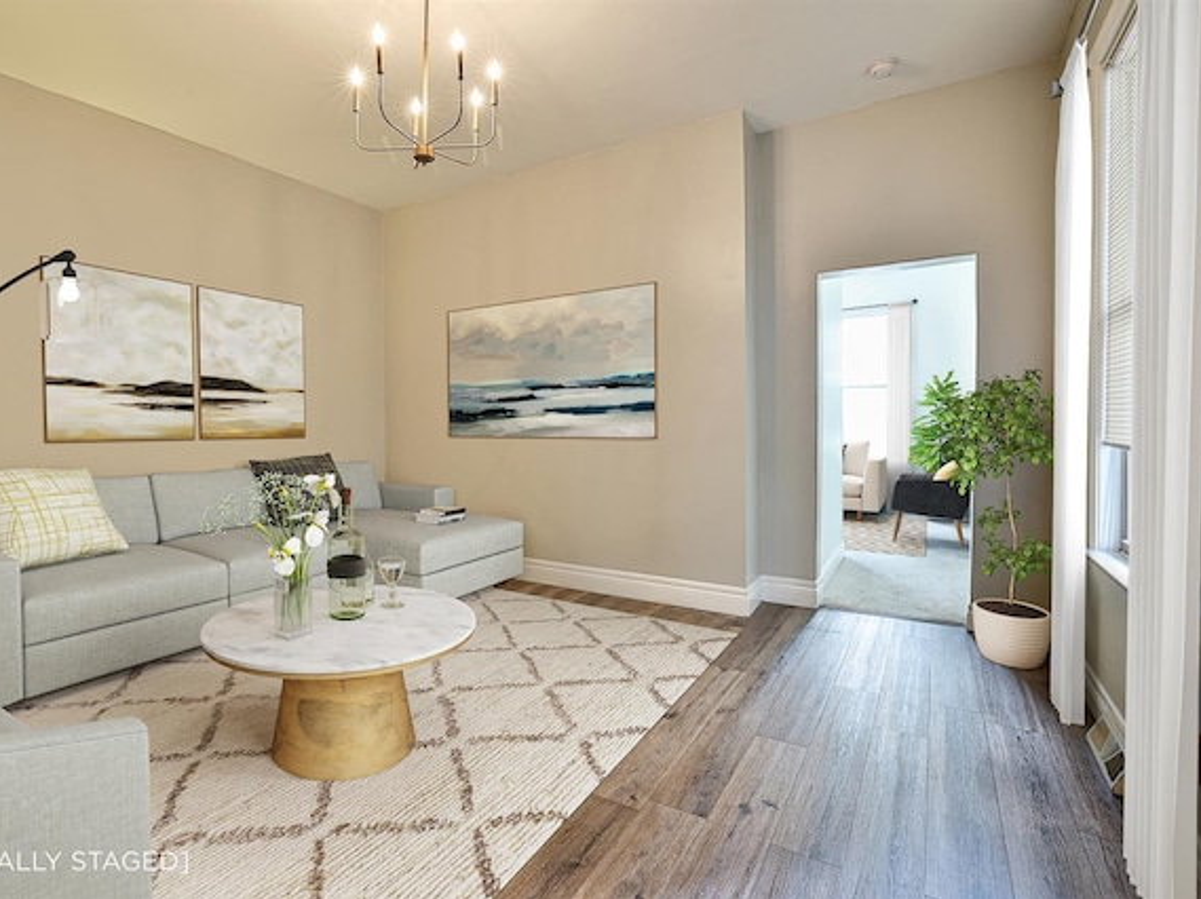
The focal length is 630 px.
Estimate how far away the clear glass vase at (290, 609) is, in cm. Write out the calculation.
Endpoints: (292, 574), (292, 638)
True span ≈ 21.1 cm
Apparent span = 638 - 574 = 64 px
Depth = focal length · true span / apparent span = 630 · 21.1 / 64 = 207.7 cm
